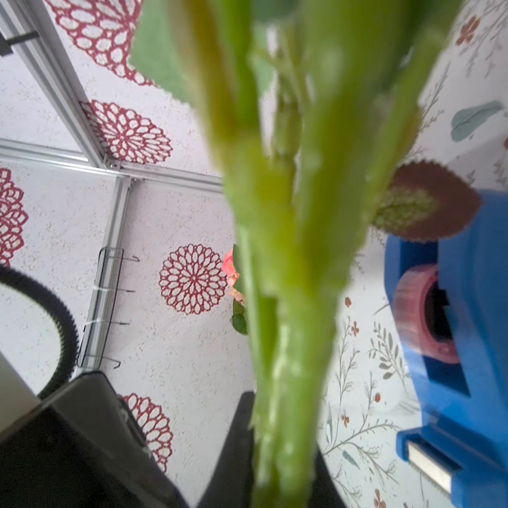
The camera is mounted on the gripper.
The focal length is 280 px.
(1) how far left right up down to get on the blue tape dispenser
[inches] Digits only. Use signs: + is right and up.
Solution: (+2.9, +1.2)
(2) What's the approach distance from the fingertips to the blue tape dispenser? [inches] Digits only.
Solution: 0.8
